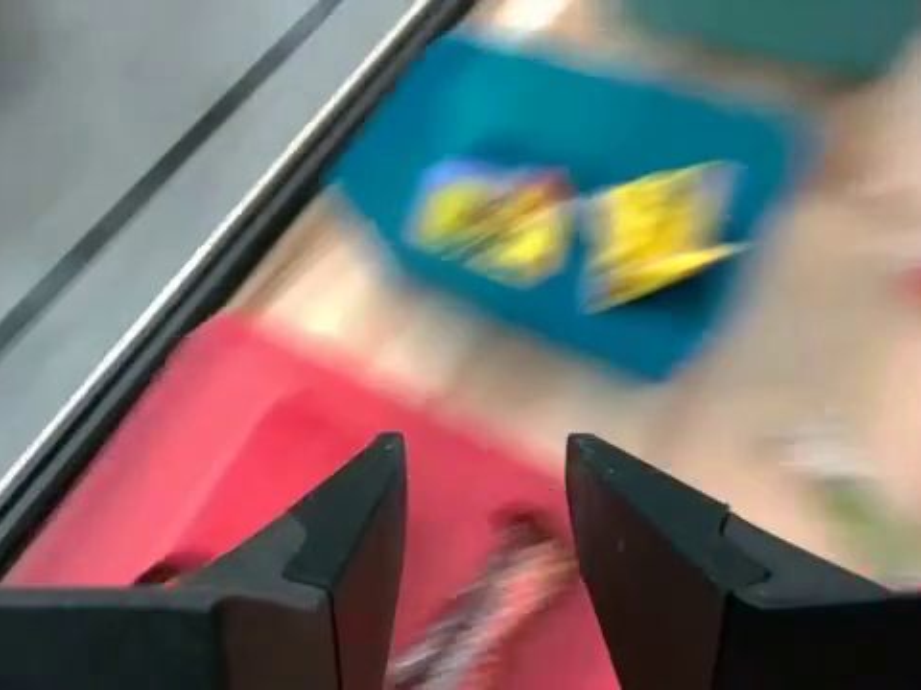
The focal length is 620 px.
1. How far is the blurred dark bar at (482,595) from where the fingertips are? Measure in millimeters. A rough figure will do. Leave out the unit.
145
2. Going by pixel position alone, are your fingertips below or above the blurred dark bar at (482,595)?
above
